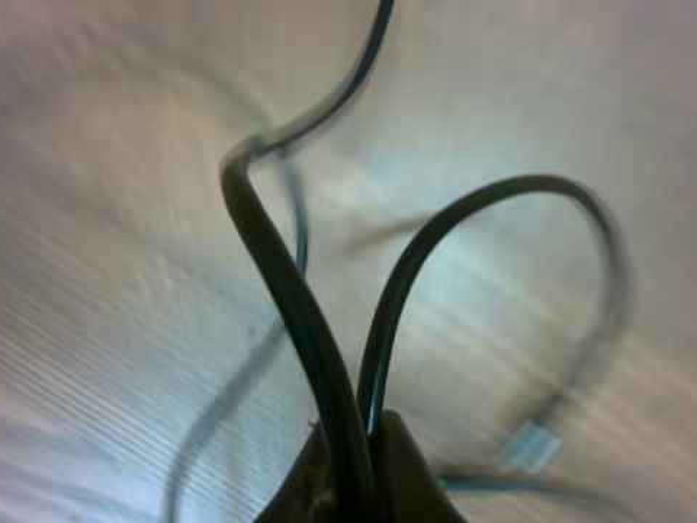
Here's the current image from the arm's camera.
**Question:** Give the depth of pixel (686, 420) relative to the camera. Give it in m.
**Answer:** 0.201 m.

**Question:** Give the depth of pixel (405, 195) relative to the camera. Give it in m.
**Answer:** 0.204 m.

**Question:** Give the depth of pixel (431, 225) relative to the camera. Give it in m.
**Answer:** 0.204 m.

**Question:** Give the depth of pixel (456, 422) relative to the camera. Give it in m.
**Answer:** 0.204 m.

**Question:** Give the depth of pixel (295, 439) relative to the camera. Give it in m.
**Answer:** 0.206 m.

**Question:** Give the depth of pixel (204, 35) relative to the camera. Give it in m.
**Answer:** 0.207 m.

